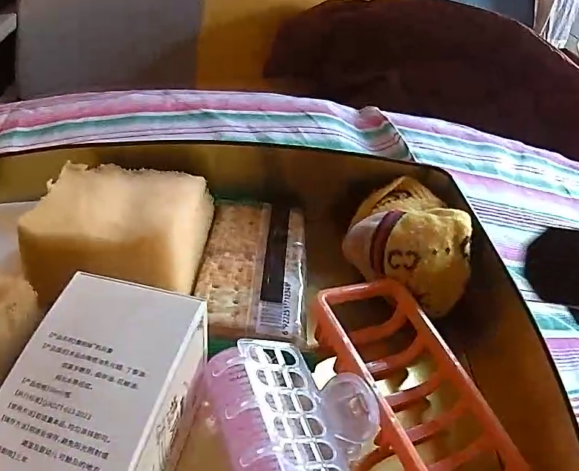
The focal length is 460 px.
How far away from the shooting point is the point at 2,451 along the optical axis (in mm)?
95

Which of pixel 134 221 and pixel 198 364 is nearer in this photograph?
pixel 198 364

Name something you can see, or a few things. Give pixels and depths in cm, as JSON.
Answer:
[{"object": "pink hair roller", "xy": [282, 438], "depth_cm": 13.5}, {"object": "gold tin", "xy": [525, 389], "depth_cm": 16.5}]

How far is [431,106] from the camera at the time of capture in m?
0.669

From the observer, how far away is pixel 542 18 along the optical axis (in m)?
0.868

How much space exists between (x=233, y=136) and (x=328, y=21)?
525mm

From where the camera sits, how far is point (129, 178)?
0.207 m

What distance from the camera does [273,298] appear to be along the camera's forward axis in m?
0.197

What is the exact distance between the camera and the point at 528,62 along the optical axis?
0.617 m

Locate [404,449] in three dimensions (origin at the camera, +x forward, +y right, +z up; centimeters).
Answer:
(14.5, 4.1, -7.4)

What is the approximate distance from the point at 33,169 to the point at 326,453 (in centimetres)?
20.8

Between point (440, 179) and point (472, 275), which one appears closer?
point (472, 275)

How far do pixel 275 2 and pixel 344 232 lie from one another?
722 millimetres

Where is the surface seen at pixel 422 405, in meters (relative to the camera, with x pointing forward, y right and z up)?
(0.188, 0.060, -0.074)

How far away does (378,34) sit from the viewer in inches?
28.66

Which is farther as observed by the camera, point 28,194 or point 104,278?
point 28,194

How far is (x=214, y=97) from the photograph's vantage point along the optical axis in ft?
1.321

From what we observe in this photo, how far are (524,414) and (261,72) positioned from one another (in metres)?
0.850
